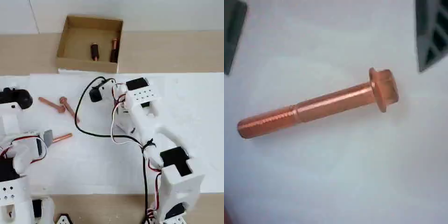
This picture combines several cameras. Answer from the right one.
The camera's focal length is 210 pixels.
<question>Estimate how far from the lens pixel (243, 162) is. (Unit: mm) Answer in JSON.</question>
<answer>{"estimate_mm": 215}</answer>
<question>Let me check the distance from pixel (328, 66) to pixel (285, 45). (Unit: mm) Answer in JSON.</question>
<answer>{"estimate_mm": 47}</answer>
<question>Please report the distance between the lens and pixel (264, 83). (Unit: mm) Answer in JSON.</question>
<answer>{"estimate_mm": 213}</answer>
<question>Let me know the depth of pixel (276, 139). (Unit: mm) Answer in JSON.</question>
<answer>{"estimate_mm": 214}</answer>
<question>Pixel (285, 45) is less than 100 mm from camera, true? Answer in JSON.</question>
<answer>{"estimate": false}</answer>
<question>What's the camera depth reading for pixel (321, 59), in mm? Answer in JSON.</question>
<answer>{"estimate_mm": 212}</answer>
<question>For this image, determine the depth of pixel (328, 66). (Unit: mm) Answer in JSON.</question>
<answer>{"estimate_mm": 212}</answer>
